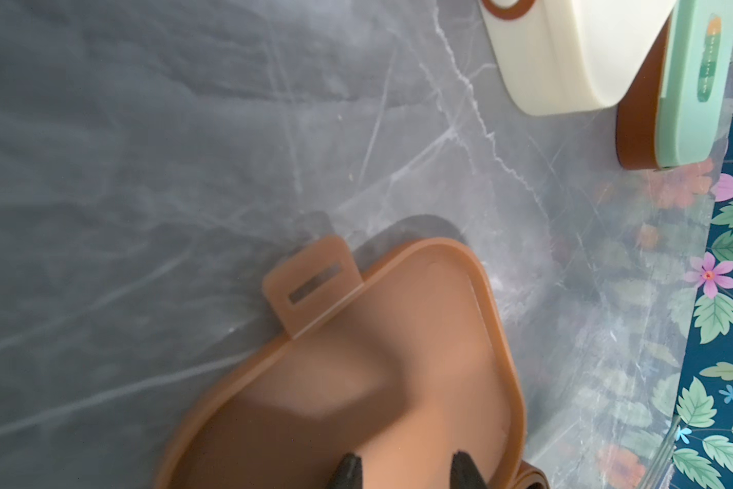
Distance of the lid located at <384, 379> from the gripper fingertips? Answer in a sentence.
From the end effector fingertips to the lid located at <384, 379> it is 24 mm.

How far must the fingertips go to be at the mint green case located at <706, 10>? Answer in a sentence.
The distance from the fingertips to the mint green case located at <706, 10> is 232 mm.

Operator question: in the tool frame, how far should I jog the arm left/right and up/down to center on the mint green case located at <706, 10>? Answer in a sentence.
The alignment correction needed for the mint green case located at <706, 10> in the gripper's frame is 143 mm to the right and 120 mm up.

